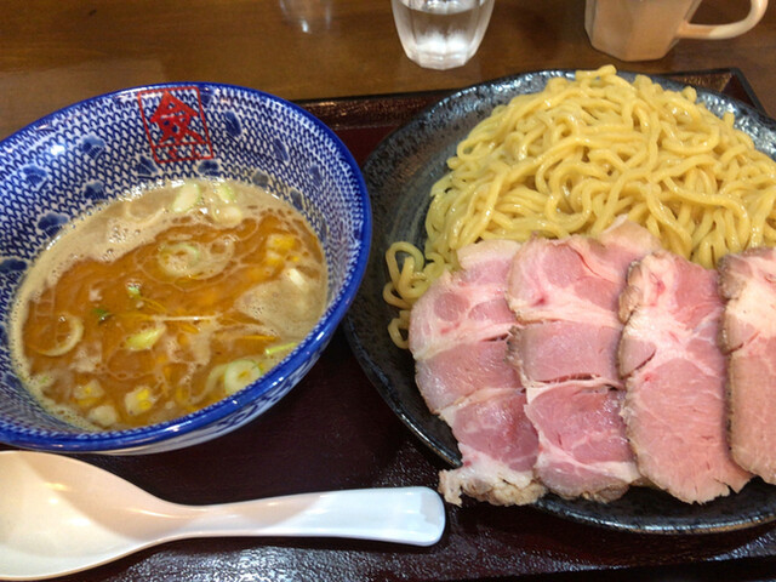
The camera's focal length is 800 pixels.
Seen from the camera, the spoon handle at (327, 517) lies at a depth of 295 millimeters.
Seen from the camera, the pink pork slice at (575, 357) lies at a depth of 325 millimeters.
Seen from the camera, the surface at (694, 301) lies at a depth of 334 millimeters.
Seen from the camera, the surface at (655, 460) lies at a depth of 298 millimeters.
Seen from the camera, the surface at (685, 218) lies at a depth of 378 millimeters.
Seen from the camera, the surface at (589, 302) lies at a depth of 340 millimeters.
